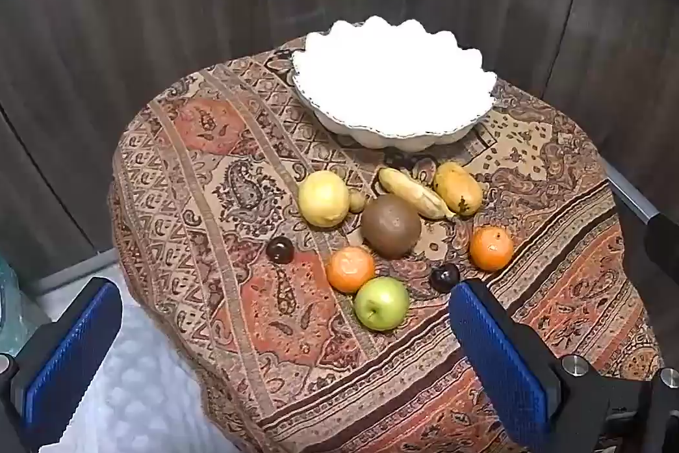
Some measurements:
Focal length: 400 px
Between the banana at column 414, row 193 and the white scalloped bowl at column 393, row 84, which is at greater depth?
I'd go with the white scalloped bowl.
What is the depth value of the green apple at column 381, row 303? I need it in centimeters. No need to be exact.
Its depth is about 32 cm.
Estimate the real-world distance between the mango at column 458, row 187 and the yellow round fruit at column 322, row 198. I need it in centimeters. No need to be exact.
Best guess: 15 cm.
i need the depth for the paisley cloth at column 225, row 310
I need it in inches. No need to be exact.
Its depth is about 14 in.
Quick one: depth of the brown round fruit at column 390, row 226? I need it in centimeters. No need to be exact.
Close to 37 cm.
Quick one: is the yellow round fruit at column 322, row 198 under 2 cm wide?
no
